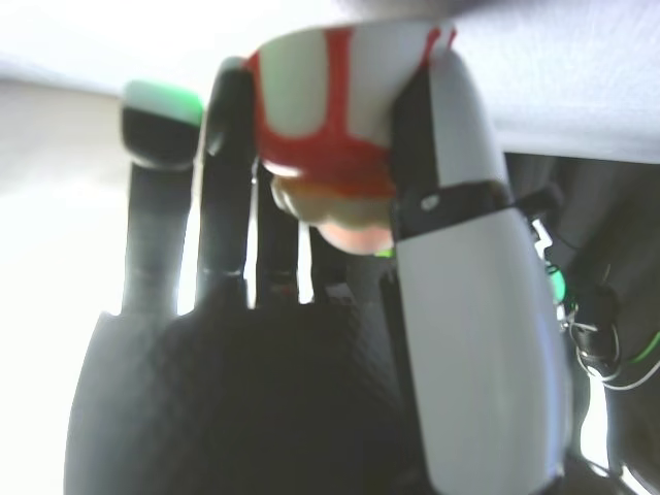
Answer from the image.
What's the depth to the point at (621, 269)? Around 0.650m.
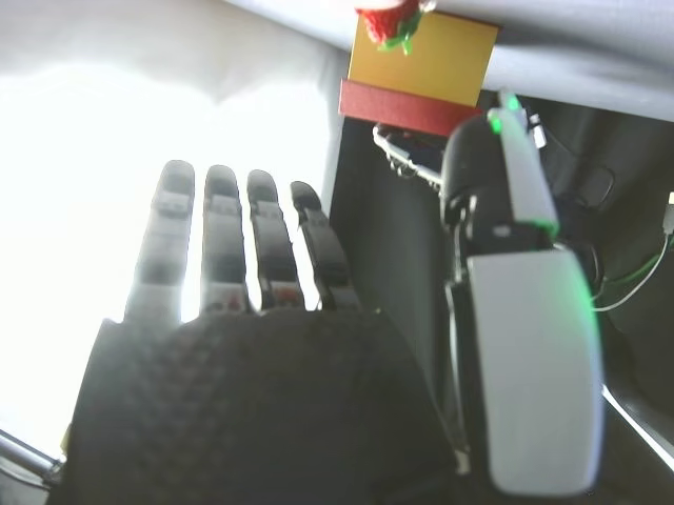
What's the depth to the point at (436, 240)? Around 0.855m.
